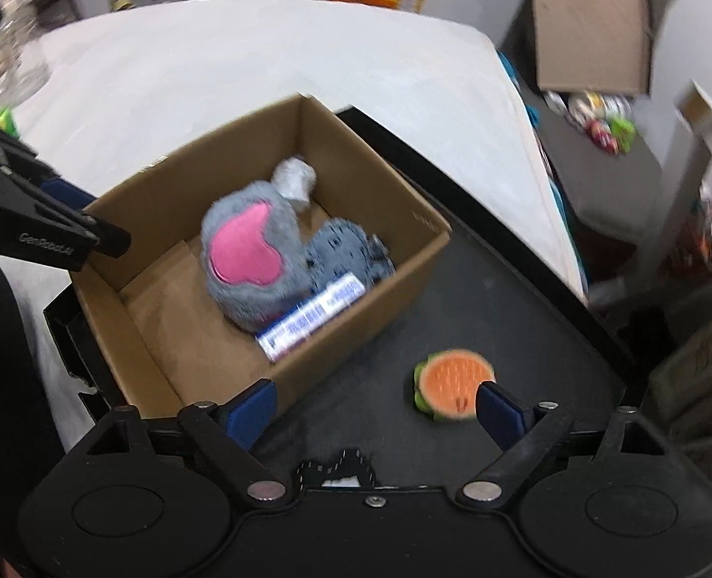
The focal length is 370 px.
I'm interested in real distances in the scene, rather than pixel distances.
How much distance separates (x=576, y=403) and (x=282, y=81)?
0.496 meters

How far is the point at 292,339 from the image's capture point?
21.7 centimetres

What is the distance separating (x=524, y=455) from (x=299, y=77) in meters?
0.487

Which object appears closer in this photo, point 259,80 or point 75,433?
point 75,433

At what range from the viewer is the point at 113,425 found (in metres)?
0.074

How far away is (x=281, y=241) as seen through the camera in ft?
0.731

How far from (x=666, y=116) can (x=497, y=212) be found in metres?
0.718

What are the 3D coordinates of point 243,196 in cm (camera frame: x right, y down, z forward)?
(-7.4, -6.0, 22.6)

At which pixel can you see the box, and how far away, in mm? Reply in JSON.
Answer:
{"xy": [345, 149], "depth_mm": 248}

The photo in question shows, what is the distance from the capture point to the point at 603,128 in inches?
21.30

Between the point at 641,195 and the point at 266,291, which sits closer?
the point at 266,291

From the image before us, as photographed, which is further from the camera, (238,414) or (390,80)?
(390,80)

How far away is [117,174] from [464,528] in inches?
16.21

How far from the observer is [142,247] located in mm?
247

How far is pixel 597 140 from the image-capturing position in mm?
550

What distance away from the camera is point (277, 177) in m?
0.282

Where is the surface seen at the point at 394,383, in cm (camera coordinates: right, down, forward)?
(2.9, 7.2, 27.4)

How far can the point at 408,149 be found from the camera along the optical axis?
1.118 ft
